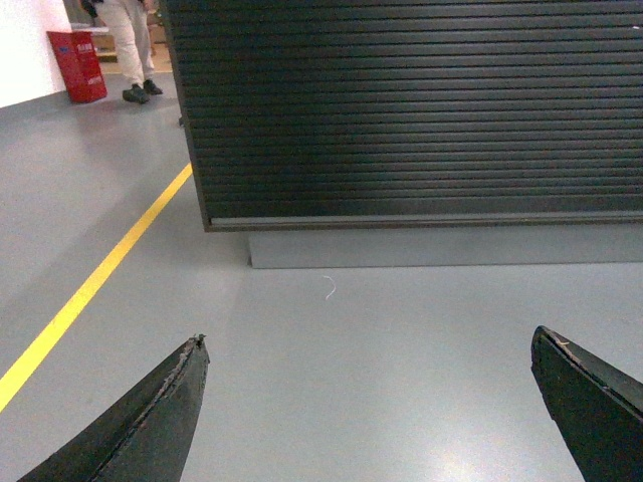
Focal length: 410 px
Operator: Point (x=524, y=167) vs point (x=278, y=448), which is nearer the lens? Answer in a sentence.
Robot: Of point (x=524, y=167) and point (x=278, y=448), the camera is closer to point (x=278, y=448).
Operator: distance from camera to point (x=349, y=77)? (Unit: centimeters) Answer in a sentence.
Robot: The z-distance from the camera to point (x=349, y=77) is 84.1 centimeters.
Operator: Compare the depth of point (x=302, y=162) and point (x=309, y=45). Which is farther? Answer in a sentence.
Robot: Given point (x=302, y=162) and point (x=309, y=45), the farther one from the lens is point (x=302, y=162).
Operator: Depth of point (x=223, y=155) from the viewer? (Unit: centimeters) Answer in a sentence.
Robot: Judging by eye, point (x=223, y=155) is 93.2 centimeters from the camera.
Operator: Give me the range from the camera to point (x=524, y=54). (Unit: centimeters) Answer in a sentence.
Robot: Along the camera's viewing axis, point (x=524, y=54) is 81.6 centimeters out.
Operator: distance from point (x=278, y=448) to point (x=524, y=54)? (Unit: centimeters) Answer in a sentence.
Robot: A straight line from point (x=278, y=448) to point (x=524, y=54) would be 89.2 centimeters long.
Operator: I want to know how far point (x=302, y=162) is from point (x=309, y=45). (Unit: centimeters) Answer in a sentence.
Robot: The distance from point (x=302, y=162) to point (x=309, y=45) is 24.4 centimeters.
